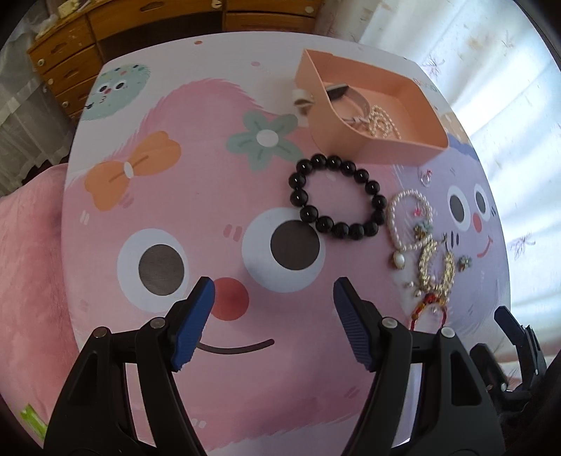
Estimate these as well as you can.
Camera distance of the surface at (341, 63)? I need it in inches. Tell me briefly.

The distance between the lens and the surface at (341, 63) is 8.8 inches.

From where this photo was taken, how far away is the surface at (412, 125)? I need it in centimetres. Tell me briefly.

The surface at (412, 125) appears at a camera distance of 27.1 centimetres.

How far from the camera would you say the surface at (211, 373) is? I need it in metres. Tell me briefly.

The depth of the surface at (211, 373) is 0.151 metres.

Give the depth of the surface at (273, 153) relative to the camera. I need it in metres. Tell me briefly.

From the lens, the surface at (273, 153) is about 0.215 metres away.

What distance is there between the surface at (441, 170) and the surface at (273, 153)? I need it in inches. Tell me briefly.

The distance from the surface at (441, 170) to the surface at (273, 153) is 10.6 inches.

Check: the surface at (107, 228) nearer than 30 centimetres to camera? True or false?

true

